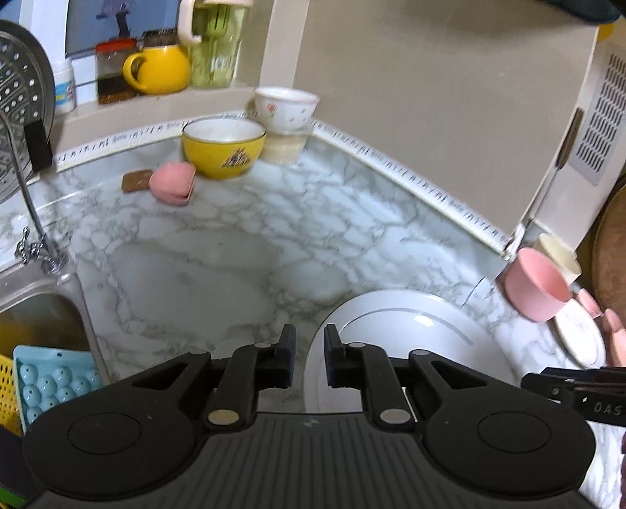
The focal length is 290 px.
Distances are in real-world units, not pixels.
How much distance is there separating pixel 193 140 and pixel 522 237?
1.860 feet

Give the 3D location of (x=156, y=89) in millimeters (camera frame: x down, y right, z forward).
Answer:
(-271, -244, 360)

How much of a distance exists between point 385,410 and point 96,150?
0.48m

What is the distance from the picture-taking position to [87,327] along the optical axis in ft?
0.70

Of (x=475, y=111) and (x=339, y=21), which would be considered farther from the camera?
(x=339, y=21)

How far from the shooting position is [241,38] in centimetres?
45.3

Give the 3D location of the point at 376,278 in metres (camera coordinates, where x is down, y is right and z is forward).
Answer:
(0.022, 0.077, 0.332)

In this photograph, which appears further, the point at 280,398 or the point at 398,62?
the point at 398,62

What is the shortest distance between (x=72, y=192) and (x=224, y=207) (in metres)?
0.26

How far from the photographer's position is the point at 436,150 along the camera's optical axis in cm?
37.1

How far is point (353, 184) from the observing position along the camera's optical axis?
48.8cm

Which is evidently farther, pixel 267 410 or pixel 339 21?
pixel 339 21

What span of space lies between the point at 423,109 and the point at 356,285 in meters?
0.27

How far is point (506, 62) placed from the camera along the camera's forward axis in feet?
0.78

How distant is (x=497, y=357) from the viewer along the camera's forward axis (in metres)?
0.23

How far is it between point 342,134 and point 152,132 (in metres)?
0.33

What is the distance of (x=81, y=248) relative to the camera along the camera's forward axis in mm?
275

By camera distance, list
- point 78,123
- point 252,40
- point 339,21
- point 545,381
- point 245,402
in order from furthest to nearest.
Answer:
1. point 252,40
2. point 339,21
3. point 78,123
4. point 545,381
5. point 245,402

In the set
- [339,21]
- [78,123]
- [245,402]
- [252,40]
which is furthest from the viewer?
[252,40]

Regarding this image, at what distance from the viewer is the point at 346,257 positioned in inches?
13.80

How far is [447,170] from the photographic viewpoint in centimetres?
37.0

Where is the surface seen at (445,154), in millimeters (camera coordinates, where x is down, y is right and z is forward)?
(-149, 191, 361)

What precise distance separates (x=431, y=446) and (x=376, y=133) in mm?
463
